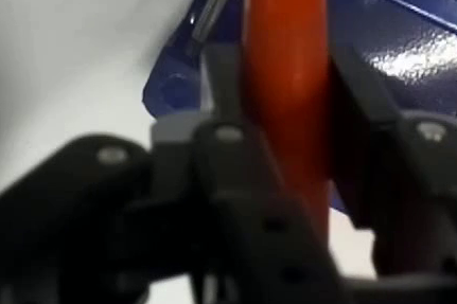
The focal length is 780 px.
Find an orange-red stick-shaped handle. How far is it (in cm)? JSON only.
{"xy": [285, 19], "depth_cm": 15.1}
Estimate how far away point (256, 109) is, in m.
0.152
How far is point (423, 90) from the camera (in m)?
0.301
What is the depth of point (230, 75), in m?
0.155
